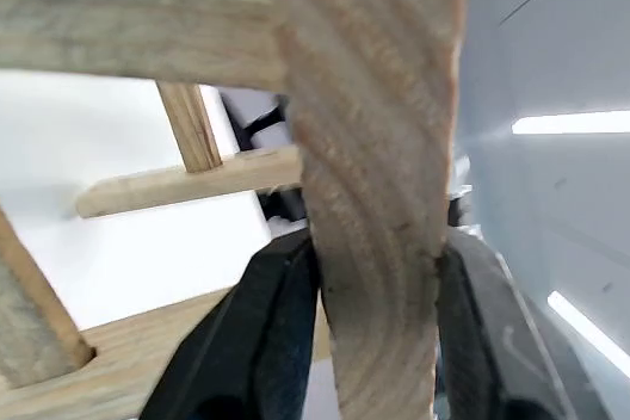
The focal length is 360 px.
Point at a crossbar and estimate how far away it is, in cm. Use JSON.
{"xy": [193, 124], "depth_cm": 23.1}
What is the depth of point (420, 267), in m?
0.080
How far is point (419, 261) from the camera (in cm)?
7.9
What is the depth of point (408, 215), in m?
0.076
